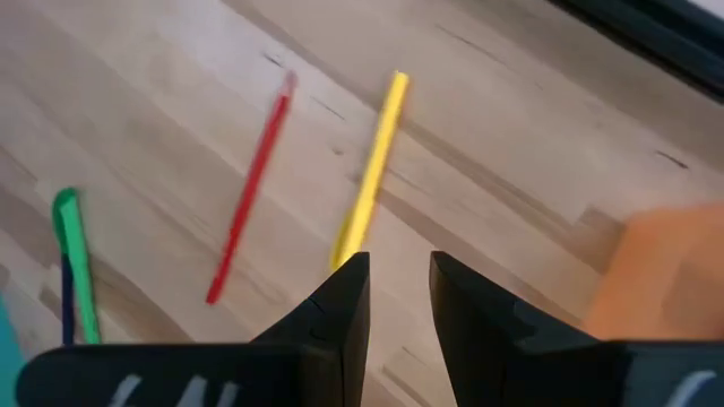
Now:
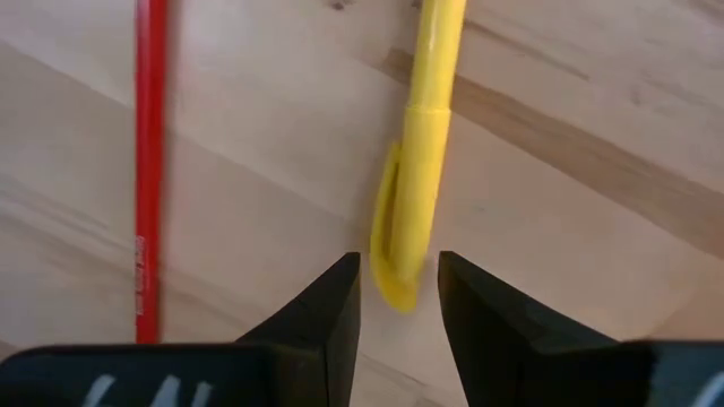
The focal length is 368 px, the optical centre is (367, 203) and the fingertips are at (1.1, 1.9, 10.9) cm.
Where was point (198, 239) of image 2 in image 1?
[256, 243]
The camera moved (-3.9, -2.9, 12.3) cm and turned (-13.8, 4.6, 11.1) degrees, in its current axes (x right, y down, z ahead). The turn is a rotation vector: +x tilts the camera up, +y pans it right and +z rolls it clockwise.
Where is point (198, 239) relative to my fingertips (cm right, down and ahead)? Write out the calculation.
Same point in image 1: (256, 243)
Lens distortion: small
Corrected for the turn = (256, 243) rotated by (13.8, -4.6, -11.1) degrees = (225, 178)
Shift in y = 178 - 239 = -61 px
Pixels from centre = 178 - 203 = -25 px
Depth = (focal length × move down - pixels from centre × move ahead) / shift = (368 × (-2.9) - (-25) × 12.3) / (-61) = (-1067.2 - (-307.5)) / (-61) = -759.7 / (-61) = 12.5 cm
Right of the camera = (x - centre x) × depth / focal length = (198 - 367) × 12.5 / 368 = -5.7 cm
Down from the camera = (y - centre y) × depth / focal length = (239 - 203) × 12.5 / 368 = 1.2 cm
Offset = (right, down, depth) - fingertips = (-5.7, 1.2, 12.5) - (1.1, 1.9, 10.9) = (-6.8, -0.7, 1.6) cm
Between the fingers? no
